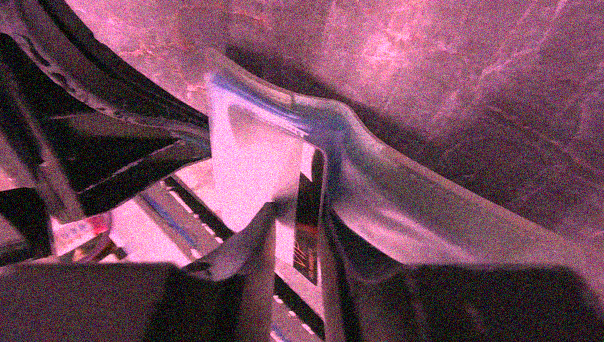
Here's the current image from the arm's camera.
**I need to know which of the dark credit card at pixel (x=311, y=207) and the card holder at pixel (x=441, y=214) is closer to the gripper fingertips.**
dark credit card

